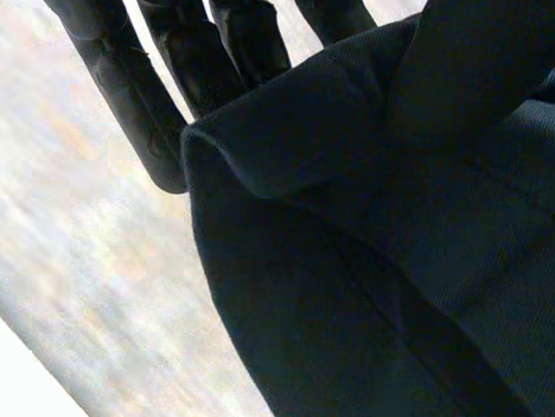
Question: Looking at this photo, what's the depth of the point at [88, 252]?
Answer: 25.9 inches

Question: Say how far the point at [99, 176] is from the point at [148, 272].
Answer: 5.9 inches

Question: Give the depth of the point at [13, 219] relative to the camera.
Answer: 25.7 inches

